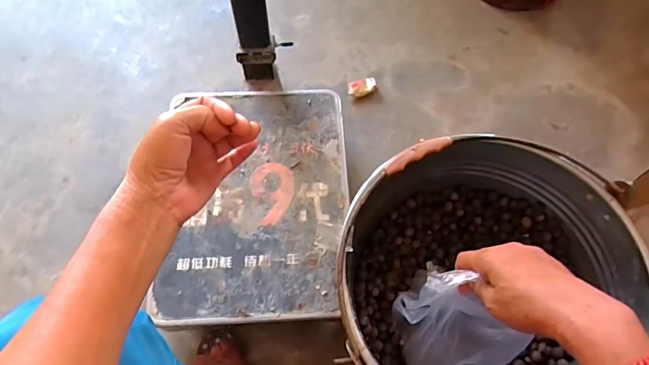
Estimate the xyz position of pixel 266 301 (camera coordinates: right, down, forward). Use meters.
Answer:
(-0.087, 0.178, 0.632)

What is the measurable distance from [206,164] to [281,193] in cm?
34.4

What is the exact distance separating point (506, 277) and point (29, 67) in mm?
1034

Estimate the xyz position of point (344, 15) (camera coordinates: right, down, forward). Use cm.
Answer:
(4.7, -39.6, 100.6)

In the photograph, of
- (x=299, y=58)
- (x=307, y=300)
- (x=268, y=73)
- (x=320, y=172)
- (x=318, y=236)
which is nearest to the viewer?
(x=318, y=236)

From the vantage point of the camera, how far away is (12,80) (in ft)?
2.962

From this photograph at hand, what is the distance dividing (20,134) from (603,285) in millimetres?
1019

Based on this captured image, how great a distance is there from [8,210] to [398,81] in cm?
80.3

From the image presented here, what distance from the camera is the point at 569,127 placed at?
34.45 inches

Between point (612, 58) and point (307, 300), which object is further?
point (612, 58)

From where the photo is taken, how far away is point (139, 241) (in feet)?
0.970

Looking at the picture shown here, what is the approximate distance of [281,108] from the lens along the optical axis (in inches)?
30.47

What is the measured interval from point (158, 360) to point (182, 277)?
1.028ft

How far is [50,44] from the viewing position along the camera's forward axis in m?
0.950

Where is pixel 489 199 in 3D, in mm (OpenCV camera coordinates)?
(227, 23, 584)

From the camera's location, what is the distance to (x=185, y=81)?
36.08 inches

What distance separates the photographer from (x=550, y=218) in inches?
21.72

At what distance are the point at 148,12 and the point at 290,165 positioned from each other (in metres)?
0.586

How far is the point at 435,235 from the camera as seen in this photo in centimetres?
60.1

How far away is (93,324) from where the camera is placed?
0.865 feet

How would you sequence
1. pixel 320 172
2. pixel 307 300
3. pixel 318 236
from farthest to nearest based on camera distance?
pixel 320 172, pixel 307 300, pixel 318 236

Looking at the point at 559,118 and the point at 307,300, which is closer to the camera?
the point at 307,300

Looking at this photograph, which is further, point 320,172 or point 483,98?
point 483,98
